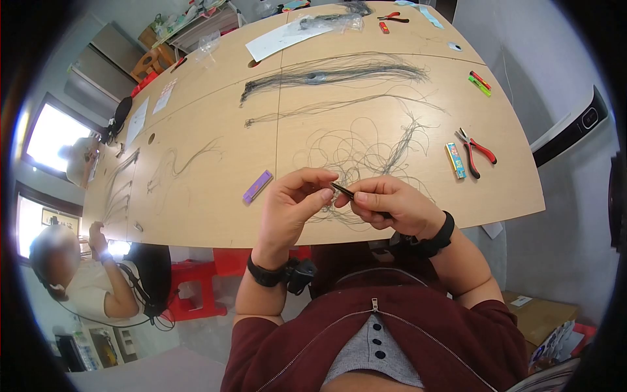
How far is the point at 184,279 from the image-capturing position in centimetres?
85.4

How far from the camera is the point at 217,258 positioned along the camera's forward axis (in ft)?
2.238

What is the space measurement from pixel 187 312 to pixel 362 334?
3.533 ft

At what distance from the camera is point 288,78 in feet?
1.500

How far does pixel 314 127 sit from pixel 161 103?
0.742 m

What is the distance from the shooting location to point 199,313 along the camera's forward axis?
88.3cm

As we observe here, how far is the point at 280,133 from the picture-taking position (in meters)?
0.422

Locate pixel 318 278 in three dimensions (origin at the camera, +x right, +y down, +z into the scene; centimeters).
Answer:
(-0.3, 22.3, 55.6)

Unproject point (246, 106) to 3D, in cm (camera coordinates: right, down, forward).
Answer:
(-19.1, -25.0, 46.0)

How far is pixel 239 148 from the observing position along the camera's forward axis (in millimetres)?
434

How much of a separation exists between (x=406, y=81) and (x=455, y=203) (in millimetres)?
313

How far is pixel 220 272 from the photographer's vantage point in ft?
2.205

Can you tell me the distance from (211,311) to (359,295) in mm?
1095

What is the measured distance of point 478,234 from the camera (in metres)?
0.829

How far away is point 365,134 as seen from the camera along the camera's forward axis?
0.389 meters

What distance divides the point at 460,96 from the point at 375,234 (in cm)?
41.7

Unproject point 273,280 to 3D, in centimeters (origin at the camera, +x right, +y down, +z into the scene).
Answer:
(-6.7, 11.4, 27.2)

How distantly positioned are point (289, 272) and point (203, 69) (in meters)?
0.805
